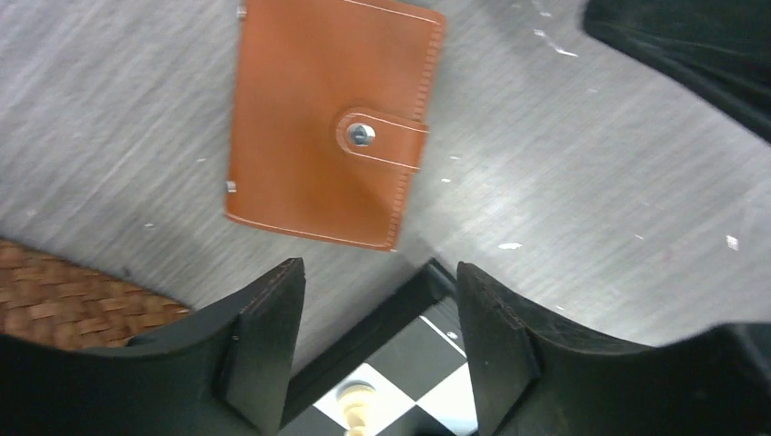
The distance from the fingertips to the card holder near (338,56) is 8.4 centimeters.
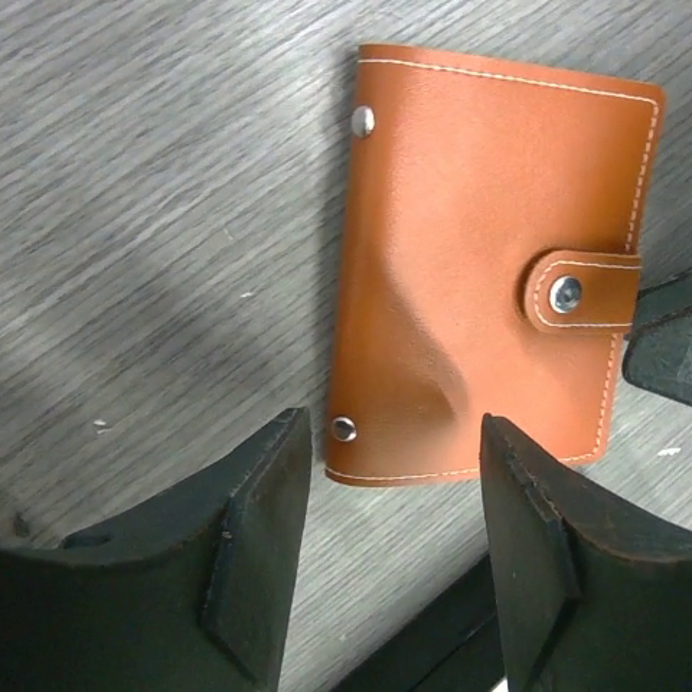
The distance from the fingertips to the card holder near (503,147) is 7.0 centimeters.
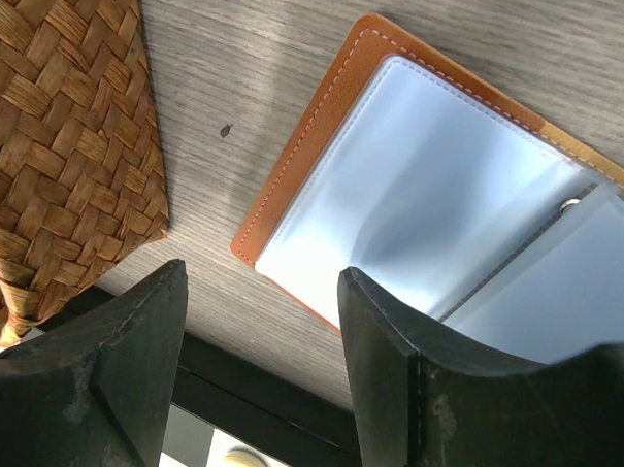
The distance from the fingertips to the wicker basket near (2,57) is 9.6 centimeters.
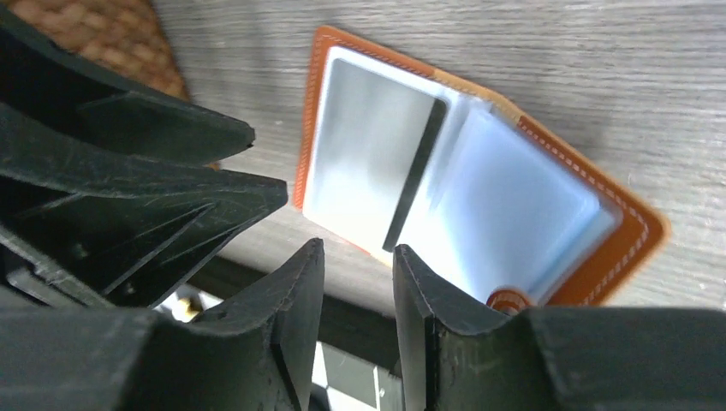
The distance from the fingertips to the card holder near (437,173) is 4.7 centimeters.
